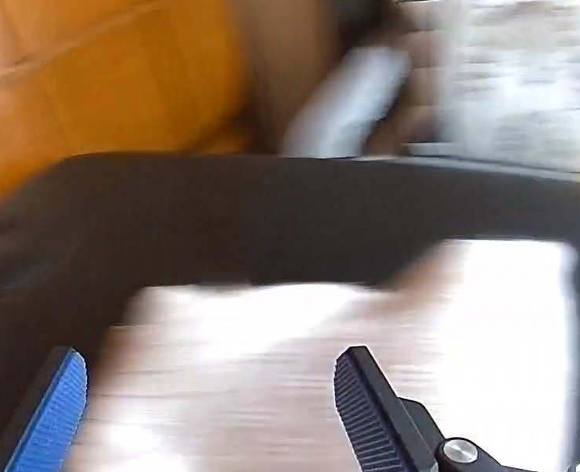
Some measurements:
Which is the more faraway one, the surface at [443, 135] or the surface at [124, 456]?

the surface at [443, 135]

Measure the surface at [129, 296] to the surface at [311, 402], straight line. In metres, please.

Estimated: 0.203 meters.

Identify whichever of the surface at [129, 296] and the surface at [401, 16] lies farther from the camera.

Farther: the surface at [401, 16]

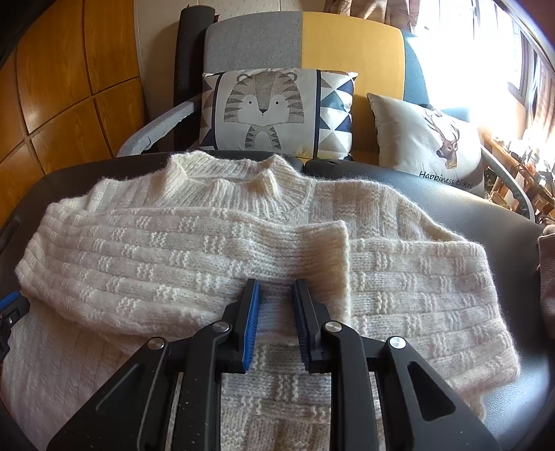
Which is the more faraway one, the surface at [254, 146] or the surface at [267, 413]?

the surface at [254, 146]

Measure the surface at [254, 146] to the surface at [261, 92], straight line. In metres, please.

Estimated: 0.174 meters.

Identify whichever of the surface at [261, 92] and the surface at [233, 218] lies farther from the camera.

Farther: the surface at [261, 92]

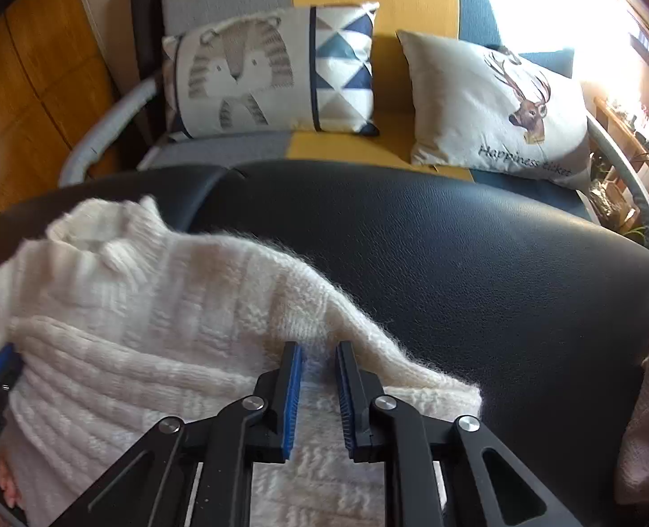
Which is the more faraway one, the surface at [477, 235] or the surface at [212, 159]?

the surface at [212, 159]

Measure the surface at [212, 159] to the surface at [477, 235], straight line. In metres, please.

Estimated: 0.541 meters.

Identify whichever of the surface at [269, 434] and the surface at [324, 203] lies farther from the camera.

Farther: the surface at [324, 203]

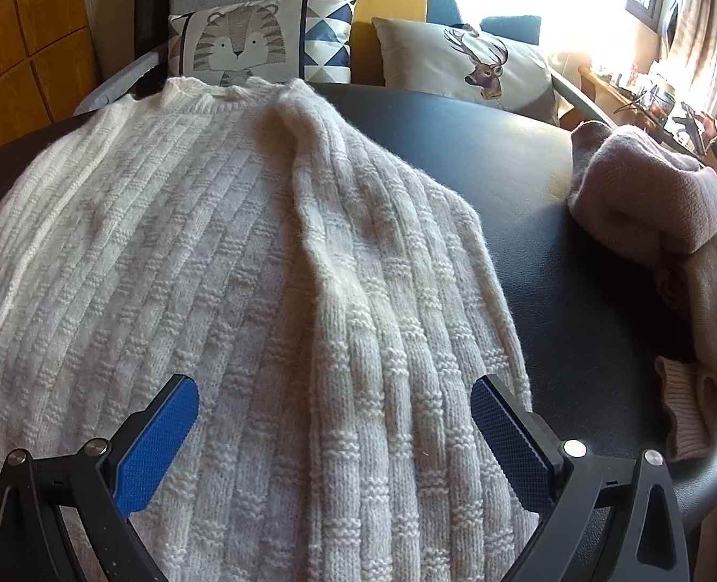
Which is the more faraway one, the surface at [140, 83] or the surface at [109, 295]?

the surface at [140, 83]

Measure the surface at [526, 186] to the surface at [109, 295], straight line. In metres, please.

Estimated: 0.364 meters.

Identify whichever of the surface at [341, 142] and the surface at [526, 186] lies farther from the camera.

Farther: the surface at [526, 186]

